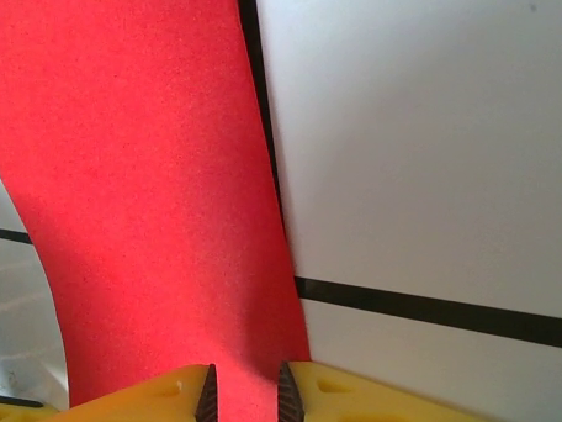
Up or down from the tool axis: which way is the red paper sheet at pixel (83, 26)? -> Up.
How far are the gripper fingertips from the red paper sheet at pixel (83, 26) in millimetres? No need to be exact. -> 87 millimetres.
